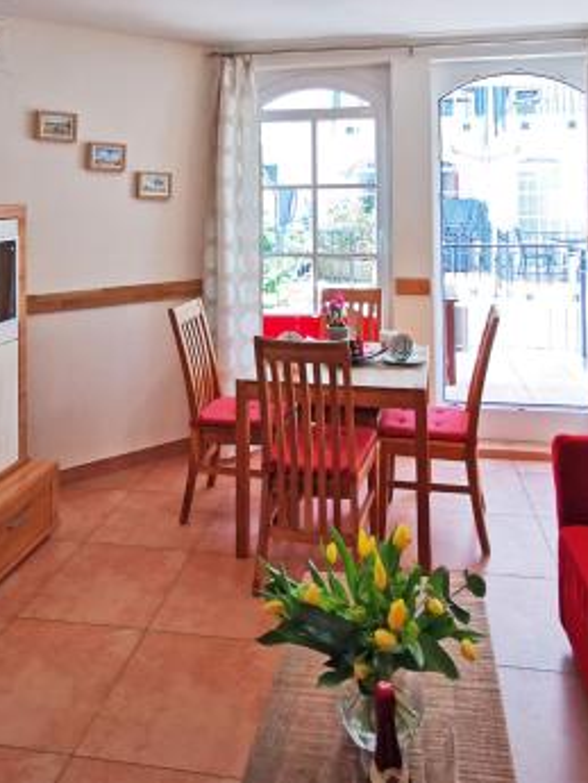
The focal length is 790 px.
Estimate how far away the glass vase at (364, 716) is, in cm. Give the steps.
Endpoints: (337, 709), (424, 709)
Real size: about 15.5 cm
Size in pixels = 424 - 337 = 87 px
Distance from the camera = focal length * real size / size in pixels = 790 * 15.5 / 87 = 140.7 cm
